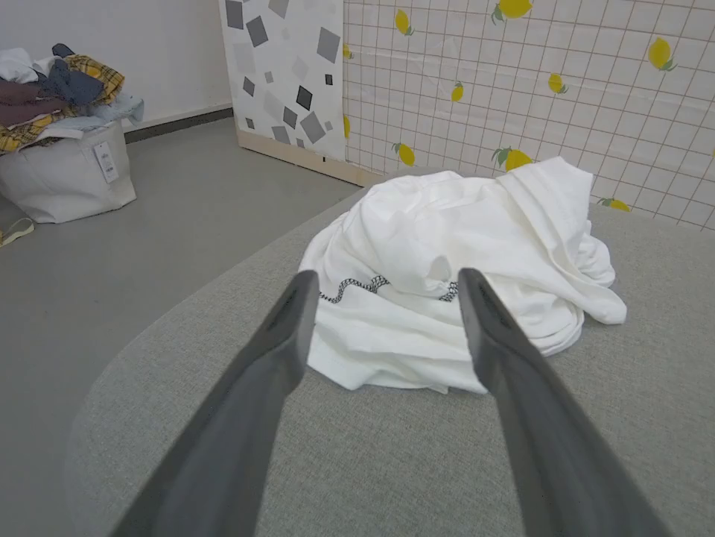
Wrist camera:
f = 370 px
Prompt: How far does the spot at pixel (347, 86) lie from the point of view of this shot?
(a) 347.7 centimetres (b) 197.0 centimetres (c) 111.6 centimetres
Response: c

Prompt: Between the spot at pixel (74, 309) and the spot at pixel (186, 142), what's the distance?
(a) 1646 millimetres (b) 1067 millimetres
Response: b

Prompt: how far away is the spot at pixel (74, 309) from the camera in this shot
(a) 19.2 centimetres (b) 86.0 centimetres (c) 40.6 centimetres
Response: b

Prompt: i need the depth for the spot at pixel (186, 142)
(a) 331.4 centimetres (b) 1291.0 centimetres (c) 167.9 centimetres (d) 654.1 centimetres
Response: c

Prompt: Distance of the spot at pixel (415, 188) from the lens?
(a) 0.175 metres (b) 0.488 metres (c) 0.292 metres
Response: c

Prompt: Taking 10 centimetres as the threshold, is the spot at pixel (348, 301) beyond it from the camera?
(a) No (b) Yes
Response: b

